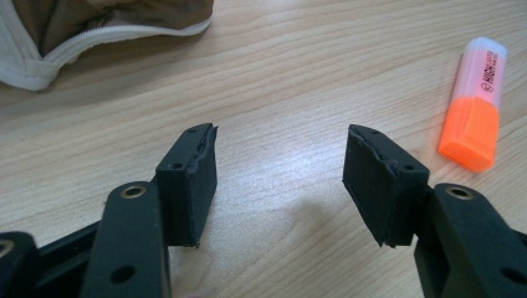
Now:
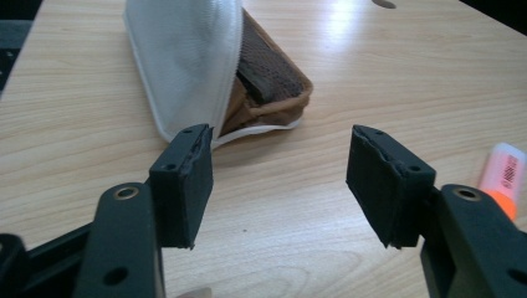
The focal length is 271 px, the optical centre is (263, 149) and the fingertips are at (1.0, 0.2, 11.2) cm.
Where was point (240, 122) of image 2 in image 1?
[76, 21]
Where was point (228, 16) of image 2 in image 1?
out of view
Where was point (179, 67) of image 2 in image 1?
out of view
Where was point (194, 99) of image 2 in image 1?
out of view
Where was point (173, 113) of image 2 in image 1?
out of view
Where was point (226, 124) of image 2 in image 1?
[52, 27]
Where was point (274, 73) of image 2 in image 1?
out of view
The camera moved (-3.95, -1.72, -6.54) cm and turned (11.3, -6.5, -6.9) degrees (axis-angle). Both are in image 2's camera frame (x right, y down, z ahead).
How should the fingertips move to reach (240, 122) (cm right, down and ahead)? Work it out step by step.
In image 1: (76, 21)
Lens distortion: small
Corrected for the turn = (76, 21) rotated by (-11.3, 6.5, 6.9) degrees = (141, 71)
Shift in x = 141 - 240 = -99 px
Pixels from centre = 141 - 263 = -122 px
Depth = (focal length · move right - pixels from centre · move ahead) / shift = (271 · (-3.95) - (-122) · (-6.54)) / (-99) = (-1070.45 - 797.88) / (-99) = -1868.33 / (-99) = 18.9 cm
Right of the camera = (x - centre x) · depth / focal length = (240 - 263) · 18.9 / 271 = -1.6 cm
Down from the camera = (y - centre y) · depth / focal length = (122 - 149) · 18.9 / 271 = -1.9 cm
Offset = (right, down, depth) - fingertips = (-1.6, -1.9, 18.9) - (1.0, 0.2, 11.2) = (-2.6, -2.1, 7.7) cm
Between the fingers? no
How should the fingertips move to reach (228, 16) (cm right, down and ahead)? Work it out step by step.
In image 1: out of view, so can't triangulate
Depth ≈ 13.8 cm
Right of the camera = (x - centre x) · depth / focal length = (228 - 263) · 13.8 / 271 = -1.8 cm
Down from the camera = (y - centre y) · depth / focal length = (16 - 149) · 13.8 / 271 = -6.8 cm
Offset = (right, down, depth) - fingertips = (-1.8, -6.8, 13.8) - (1.0, 0.2, 11.2) = (-2.8, -7.0, 2.6) cm
Between the fingers? no
